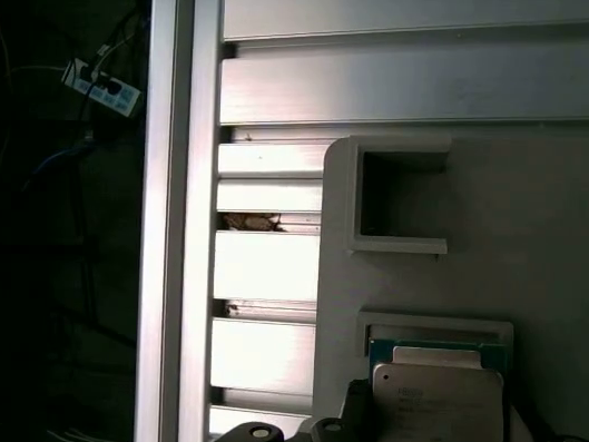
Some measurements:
The distance between the camera and the spot at pixel (311,88) comes out to one hundred ninety-five millimetres.
The estimated depth of the spot at pixel (569,0) from the camera is one hundred sixty-nine millimetres.
The spot at pixel (153,91) has a depth from the camera of two hundred ten millimetres.
Depth-wise, of the spot at pixel (374,302) and the spot at pixel (102,323), the nearer is the spot at pixel (374,302).
In this image, the depth of the spot at pixel (71,277) is roughly one thousand eighty-two millimetres.
The camera sees the spot at pixel (38,426) at a depth of one thousand eighty-five millimetres.
A string stretched from the spot at pixel (569,0) to the spot at pixel (71,277) would measure one thousand one hundred forty-one millimetres.
